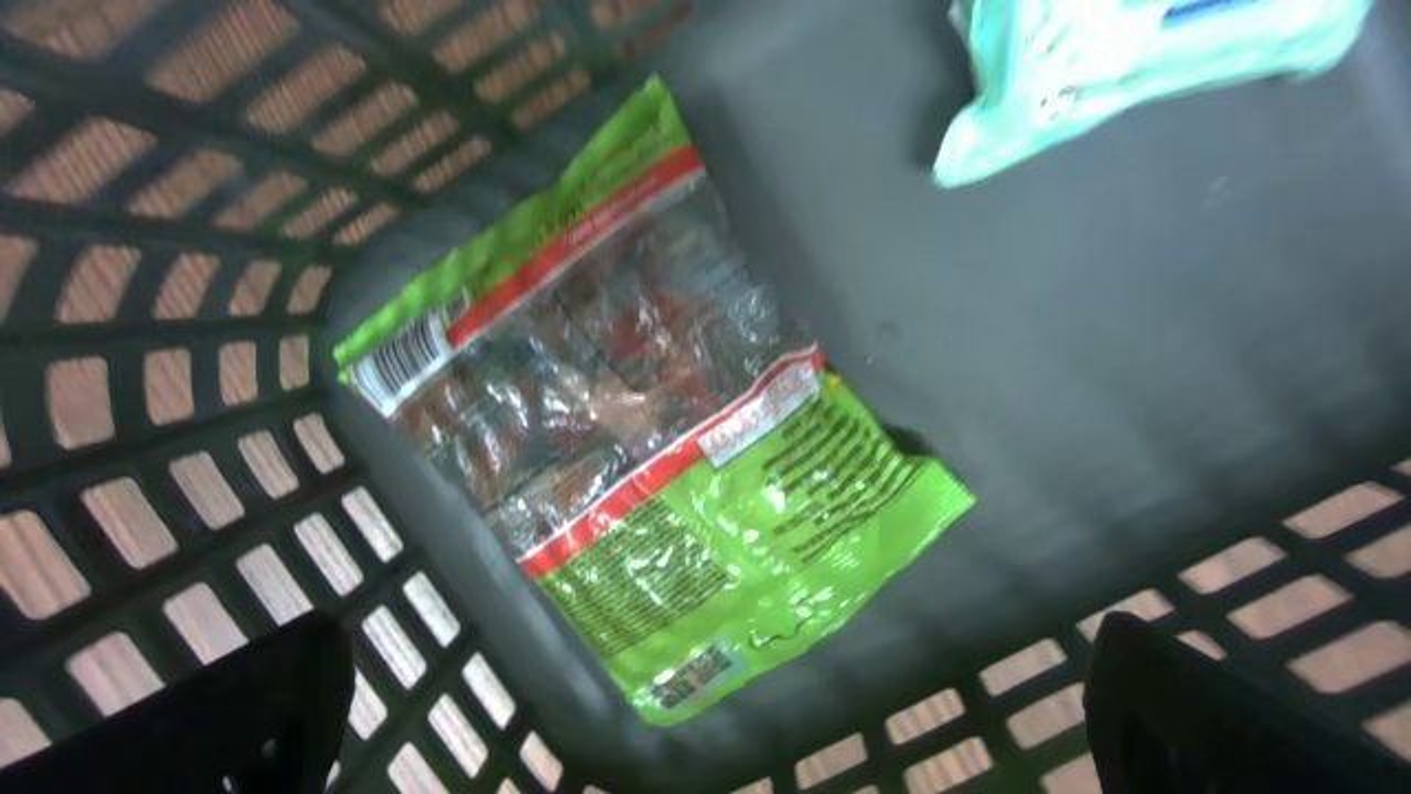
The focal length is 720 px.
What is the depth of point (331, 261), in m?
0.22
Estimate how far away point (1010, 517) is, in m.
0.25
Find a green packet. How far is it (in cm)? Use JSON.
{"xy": [596, 373], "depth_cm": 21.7}
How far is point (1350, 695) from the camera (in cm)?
17.3
